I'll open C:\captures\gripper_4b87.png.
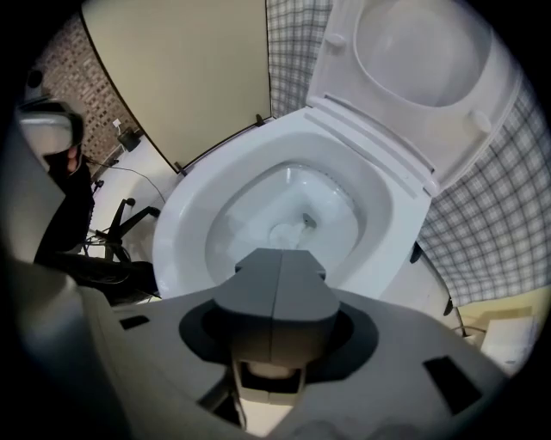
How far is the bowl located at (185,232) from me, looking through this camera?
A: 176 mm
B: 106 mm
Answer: A
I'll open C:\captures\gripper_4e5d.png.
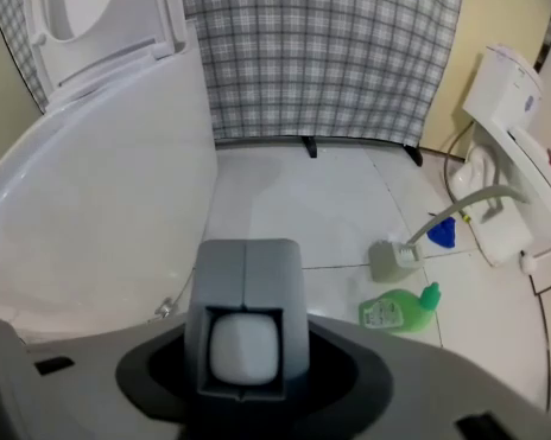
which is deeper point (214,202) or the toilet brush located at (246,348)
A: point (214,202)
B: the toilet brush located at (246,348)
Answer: A
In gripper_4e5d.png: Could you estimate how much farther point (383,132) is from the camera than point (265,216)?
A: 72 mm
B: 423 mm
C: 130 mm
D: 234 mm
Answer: C
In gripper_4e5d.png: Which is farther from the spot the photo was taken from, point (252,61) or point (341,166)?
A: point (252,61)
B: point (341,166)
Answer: B
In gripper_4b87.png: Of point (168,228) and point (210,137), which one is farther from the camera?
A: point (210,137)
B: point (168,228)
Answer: A
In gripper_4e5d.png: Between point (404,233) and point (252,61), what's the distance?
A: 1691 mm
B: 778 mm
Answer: B
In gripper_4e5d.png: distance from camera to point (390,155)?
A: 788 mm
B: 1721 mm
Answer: A
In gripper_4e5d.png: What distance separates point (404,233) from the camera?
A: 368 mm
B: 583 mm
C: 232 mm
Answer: B
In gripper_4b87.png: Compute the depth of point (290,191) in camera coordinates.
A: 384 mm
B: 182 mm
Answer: A
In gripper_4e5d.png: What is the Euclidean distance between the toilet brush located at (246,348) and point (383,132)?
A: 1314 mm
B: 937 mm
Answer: B
